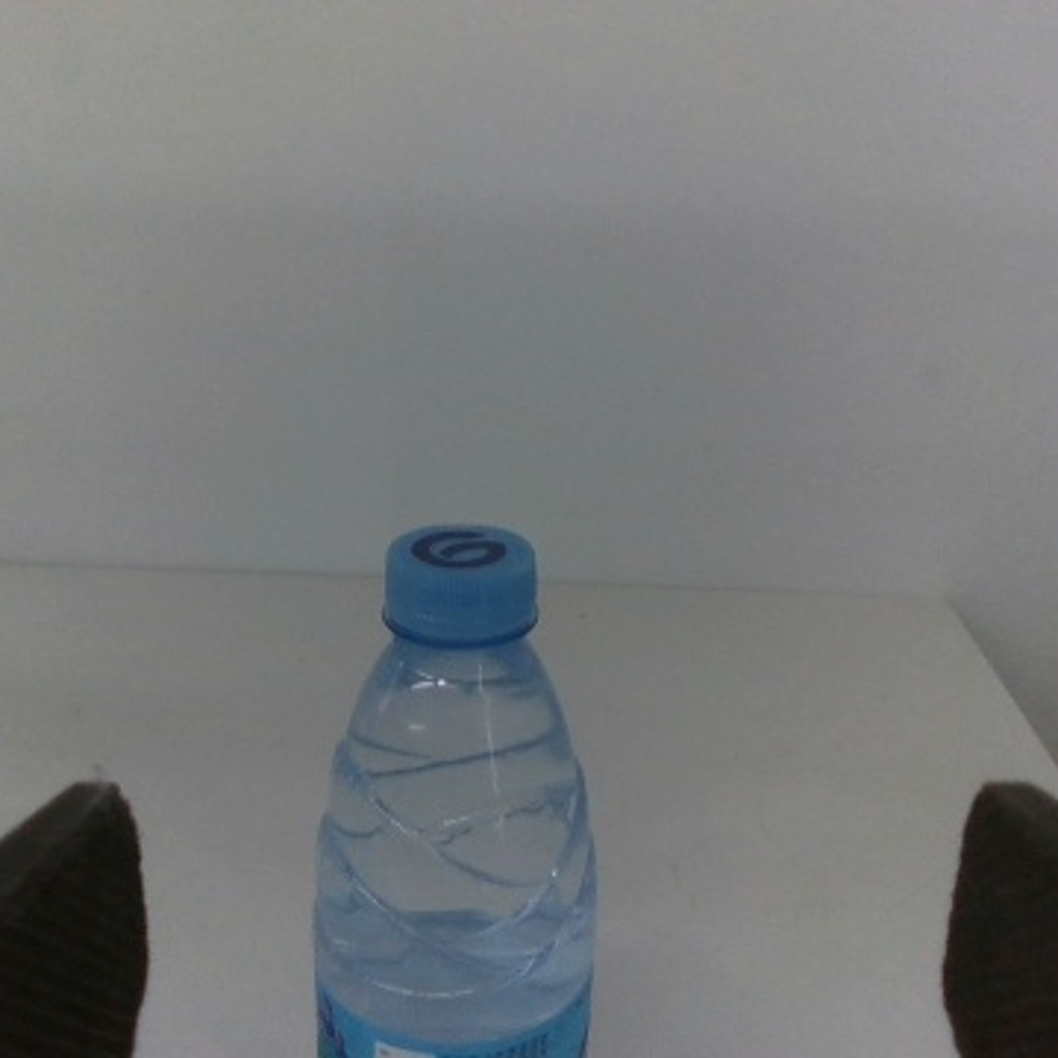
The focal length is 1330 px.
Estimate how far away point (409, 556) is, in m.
0.260
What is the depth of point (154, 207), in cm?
60.1
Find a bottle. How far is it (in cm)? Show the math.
Location: (456, 853)
Edges: (333, 792), (583, 792)
Size in pixels = 583 − 333 = 250 px
Actual size ≈ 5.3 cm
Distance from the camera = focal length × actual size / size in pixels = 1330 × 5.3 / 250 = 28.2 cm
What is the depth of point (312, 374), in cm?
62.7
